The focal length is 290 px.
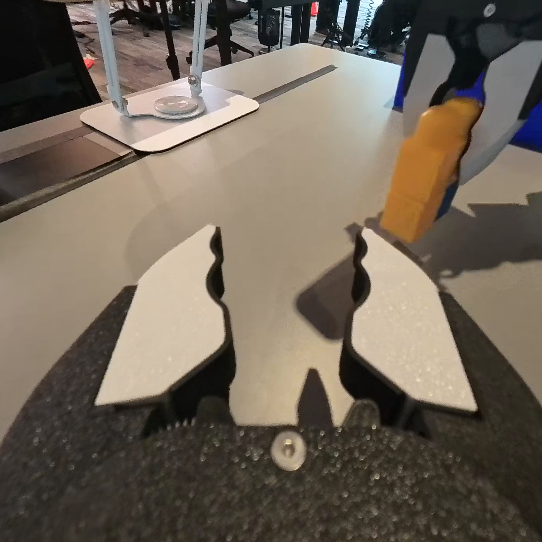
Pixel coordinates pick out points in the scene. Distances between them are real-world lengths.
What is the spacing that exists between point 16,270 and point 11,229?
2.14 inches

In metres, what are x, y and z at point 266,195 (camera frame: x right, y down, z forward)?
(-0.002, -0.084, 0.315)

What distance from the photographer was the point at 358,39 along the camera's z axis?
353.0 cm

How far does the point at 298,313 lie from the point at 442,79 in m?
0.196

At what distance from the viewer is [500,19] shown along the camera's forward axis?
0.148 metres

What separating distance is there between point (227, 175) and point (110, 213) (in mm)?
127

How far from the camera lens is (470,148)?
0.187 m

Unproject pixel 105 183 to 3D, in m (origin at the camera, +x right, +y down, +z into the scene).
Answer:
(-0.174, -0.096, 0.320)

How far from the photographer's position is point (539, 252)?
26.8 centimetres

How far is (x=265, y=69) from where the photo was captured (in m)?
0.601

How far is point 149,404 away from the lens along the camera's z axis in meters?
0.065

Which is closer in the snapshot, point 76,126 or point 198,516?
point 198,516

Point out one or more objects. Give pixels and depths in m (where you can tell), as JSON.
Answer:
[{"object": "grey table", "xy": [283, 148], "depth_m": 0.382}, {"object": "blue block", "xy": [448, 197]}]

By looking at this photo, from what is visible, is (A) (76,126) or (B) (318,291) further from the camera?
(A) (76,126)

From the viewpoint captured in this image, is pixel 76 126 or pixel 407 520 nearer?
pixel 407 520

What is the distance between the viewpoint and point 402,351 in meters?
0.071

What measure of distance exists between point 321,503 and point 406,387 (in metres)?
0.030

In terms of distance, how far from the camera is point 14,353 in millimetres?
203
